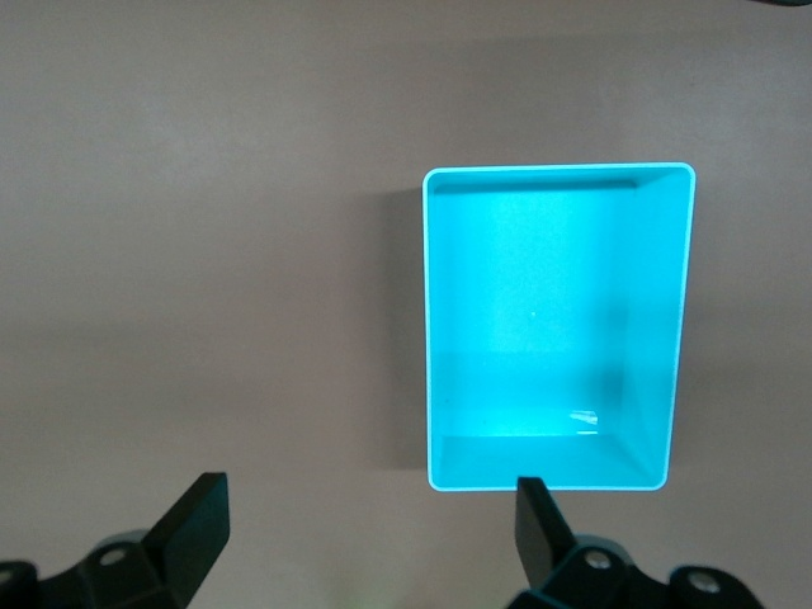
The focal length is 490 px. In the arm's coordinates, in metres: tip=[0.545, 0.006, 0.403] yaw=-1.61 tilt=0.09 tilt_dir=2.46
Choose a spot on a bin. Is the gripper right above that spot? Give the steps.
Bin: pixel (673, 330)
Spot straight below the gripper: (413, 297)
Offset right in the picture ≈ 0.242 m
Offset up in the picture ≈ -0.020 m
Picture right, in the arm's axes = (cos(yaw), sin(yaw)) = (cos(-1.61), sin(-1.61)) = (-0.039, -0.999)
Picture up, in the arm's axes = (-sin(yaw), cos(yaw)) = (0.999, -0.039)
Move = offset right · picture right + offset up · picture up = 0.242 · (-0.039, -0.999) + (-0.020) · (0.999, -0.039) = (-0.029, -0.241) m
Target = tip + move = (0.545, 0.006) + (-0.029, -0.241) = (0.516, -0.235) m
Distance to move = √((-0.029)² + (-0.241)²) = 0.243 m
Lined up (within 0.02 m)? 0.243 ≥ 0.02, so no
